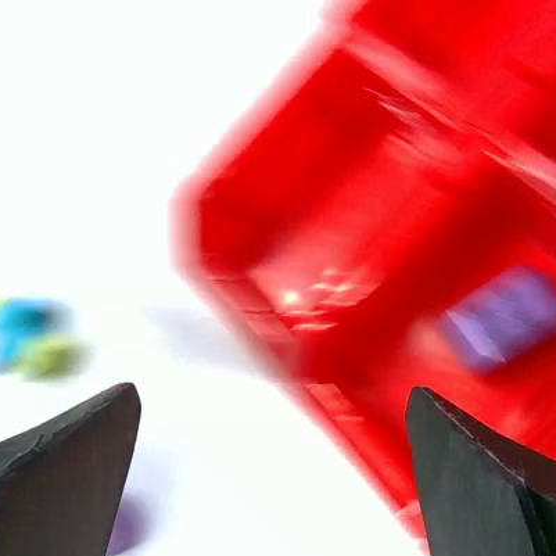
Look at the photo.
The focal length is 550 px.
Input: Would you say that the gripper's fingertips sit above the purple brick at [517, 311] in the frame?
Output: no
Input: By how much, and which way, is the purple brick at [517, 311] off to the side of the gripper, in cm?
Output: right: 12.5
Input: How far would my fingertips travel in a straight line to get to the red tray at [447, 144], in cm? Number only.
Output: 21.4
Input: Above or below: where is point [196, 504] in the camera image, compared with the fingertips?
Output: below
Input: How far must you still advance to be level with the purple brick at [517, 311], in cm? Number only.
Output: 11.1
